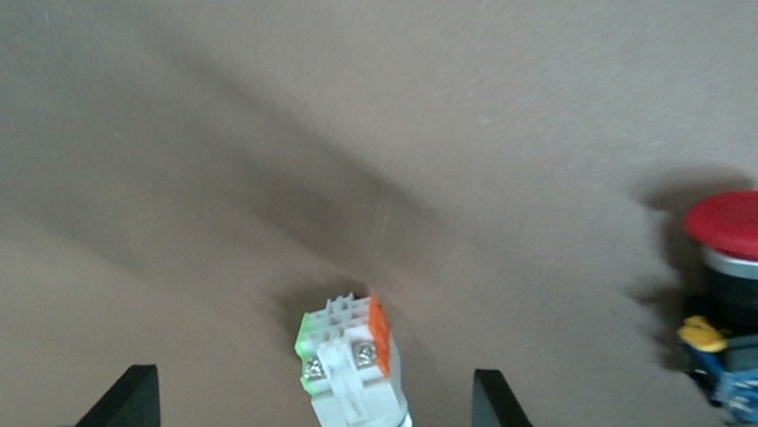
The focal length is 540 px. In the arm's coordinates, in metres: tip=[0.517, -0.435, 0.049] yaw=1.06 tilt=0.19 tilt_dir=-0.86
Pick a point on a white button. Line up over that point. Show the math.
White button: pixel (354, 379)
Spot straight below the gripper: (324, 362)
Gap right in the image: about 0.011 m
Gap up in the image: about -0.007 m
Image right, in the arm's axes = (cos(yaw), sin(yaw)) = (cos(1.06), sin(1.06)) = (0.489, 0.872)
Image up, in the arm's axes = (-sin(yaw), cos(yaw)) = (-0.872, 0.489)
Move = gap right * image right + gap up * image up = 0.011 * (0.489, 0.872) + (-0.007) * (-0.872, 0.489) = (0.011, 0.006) m
Target = tip + move = (0.517, -0.435) + (0.011, 0.006) = (0.528, -0.429) m
Distance to move = sqrt(0.011^2 + 0.006^2) = 0.013 m
Lined up to begin with (within 0.02 m)? 0.013 < 0.02, so yes
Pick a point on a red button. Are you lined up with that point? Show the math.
Red button: pixel (744, 283)
Spot straight below the gripper: (324, 362)
Gap right in the image: about 0.138 m
Gap up in the image: about 0.028 m
Image right, in the arm's axes = (cos(yaw), sin(yaw)) = (cos(1.06), sin(1.06)) = (0.489, 0.872)
Image up, in the arm's axes = (-sin(yaw), cos(yaw)) = (-0.872, 0.489)
Move = gap right * image right + gap up * image up = 0.138 * (0.489, 0.872) + 0.028 * (-0.872, 0.489) = (0.043, 0.134) m
Target = tip + move = (0.517, -0.435) + (0.043, 0.134) = (0.560, -0.301) m
Distance to move = sqrt(0.043^2 + 0.134^2) = 0.141 m
Lined up (within 0.02 m)? 0.141 >= 0.02, so no
